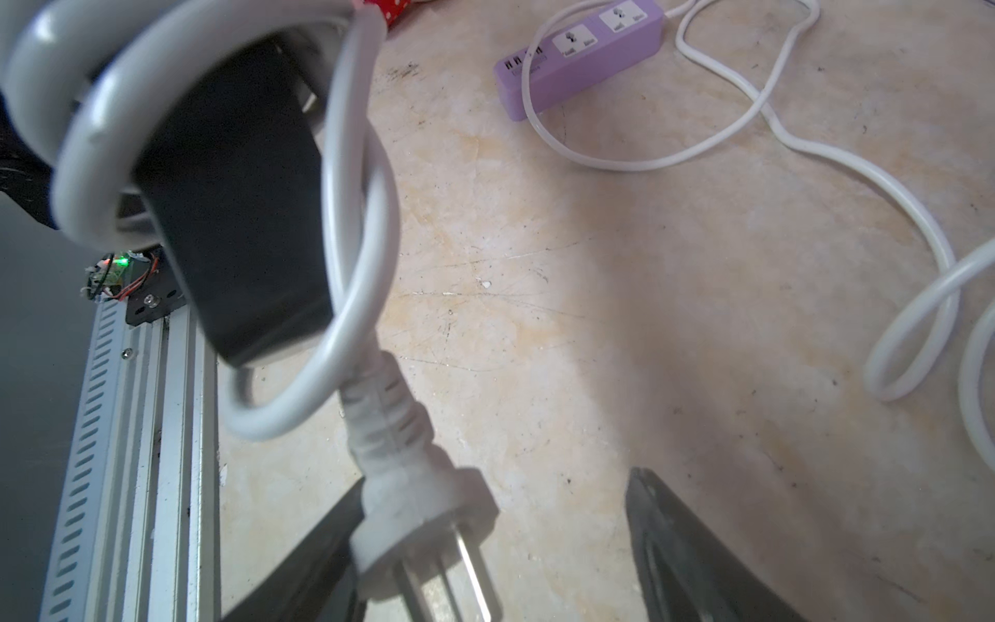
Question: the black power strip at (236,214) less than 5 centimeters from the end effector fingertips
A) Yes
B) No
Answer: B

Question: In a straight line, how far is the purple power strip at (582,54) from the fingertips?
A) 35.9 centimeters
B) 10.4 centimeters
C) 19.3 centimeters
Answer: A

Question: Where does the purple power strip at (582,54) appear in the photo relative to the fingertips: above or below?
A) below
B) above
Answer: B

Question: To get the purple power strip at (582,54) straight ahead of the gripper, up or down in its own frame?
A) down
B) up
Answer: B

